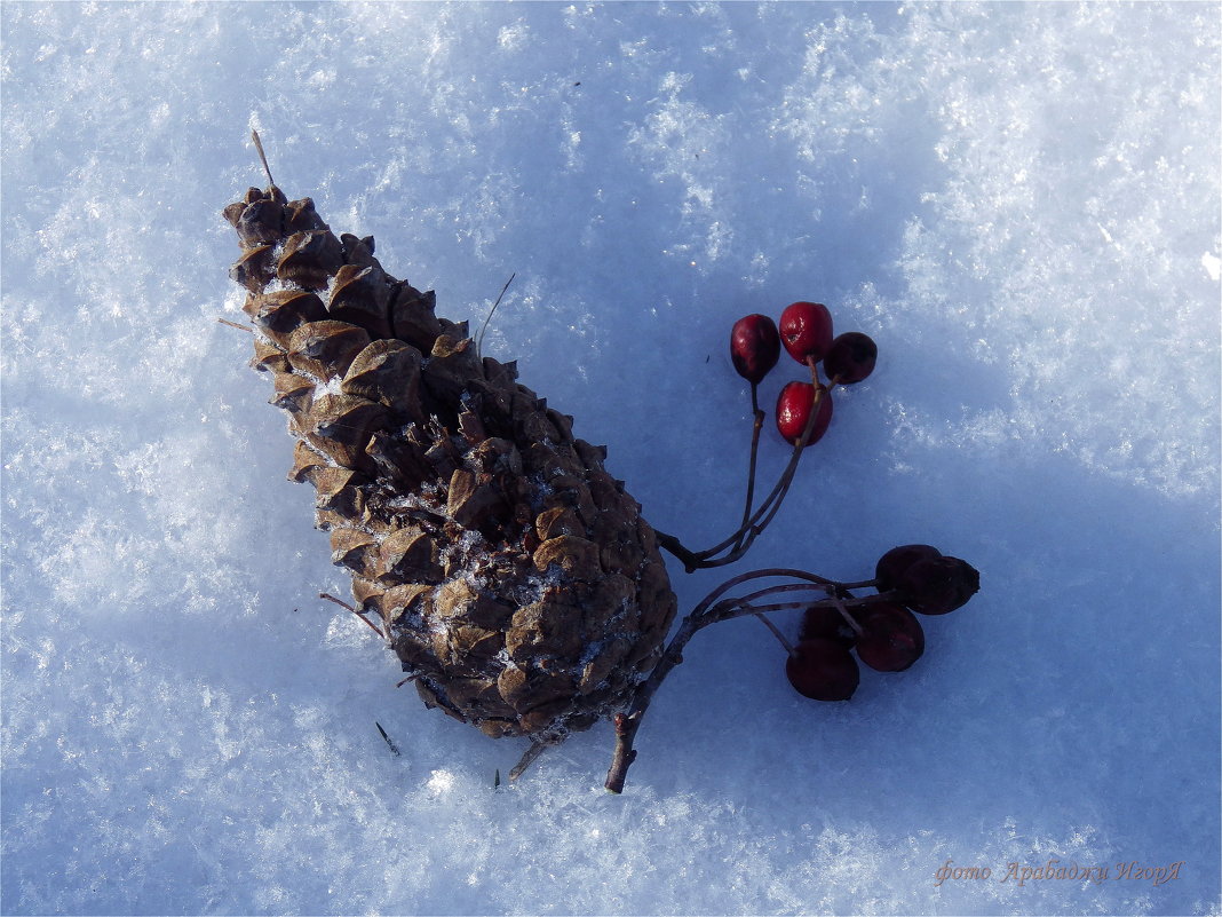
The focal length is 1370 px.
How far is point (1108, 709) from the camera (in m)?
0.24
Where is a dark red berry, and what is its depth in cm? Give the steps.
Pixel: (937, 585)
Endpoints: (899, 592), (980, 577)
Size in pixels = √((980 - 899)² + (592 - 577)²) = 82 px
Physical size ≈ 1.3 cm
Depth = focal length · physical size / size in pixels = 1370 · 1.3 / 82 = 21.7 cm
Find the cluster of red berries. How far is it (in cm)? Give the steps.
Pixel: (877, 621)
Endpoints: (791, 684), (965, 561)
Size in pixels = √((965 - 791)² + (684 - 561)²) = 213 px
Physical size ≈ 3.6 cm
Depth = focal length · physical size / size in pixels = 1370 · 3.6 / 213 = 23.2 cm
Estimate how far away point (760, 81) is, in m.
0.25
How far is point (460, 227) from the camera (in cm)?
24.8
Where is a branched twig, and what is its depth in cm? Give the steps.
Pixel: (687, 631)
Endpoints: (604, 785), (802, 570)
Size in pixels = √((802 - 604)² + (785 - 570)²) = 292 px
Physical size ≈ 4.8 cm
Depth = focal length · physical size / size in pixels = 1370 · 4.8 / 292 = 22.5 cm
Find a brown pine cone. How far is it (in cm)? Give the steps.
Pixel: (450, 488)
Endpoints: (245, 199), (611, 713)
Size in pixels = √((611 - 245)² + (713 - 199)²) = 631 px
Physical size ≈ 9.1 cm
Depth = focal length · physical size / size in pixels = 1370 · 9.1 / 631 = 19.8 cm
